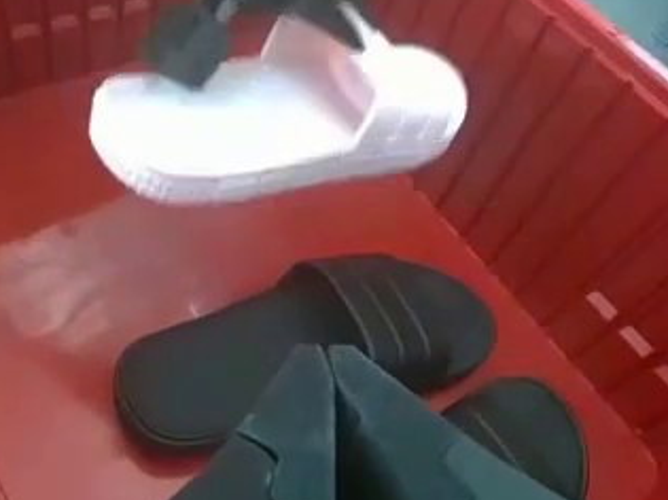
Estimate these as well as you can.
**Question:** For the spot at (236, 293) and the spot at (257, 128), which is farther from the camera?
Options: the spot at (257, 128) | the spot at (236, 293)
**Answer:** the spot at (236, 293)

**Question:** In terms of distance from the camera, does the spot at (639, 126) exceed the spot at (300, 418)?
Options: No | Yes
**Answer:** Yes

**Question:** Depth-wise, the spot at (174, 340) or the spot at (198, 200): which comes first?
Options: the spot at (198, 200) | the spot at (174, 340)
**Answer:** the spot at (198, 200)

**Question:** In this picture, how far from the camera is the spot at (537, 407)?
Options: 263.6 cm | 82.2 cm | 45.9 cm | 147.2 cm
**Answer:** 45.9 cm

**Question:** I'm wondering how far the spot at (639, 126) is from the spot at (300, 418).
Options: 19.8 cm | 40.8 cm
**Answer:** 40.8 cm

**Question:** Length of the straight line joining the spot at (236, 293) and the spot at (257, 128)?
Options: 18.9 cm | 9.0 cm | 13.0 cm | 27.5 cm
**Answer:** 18.9 cm

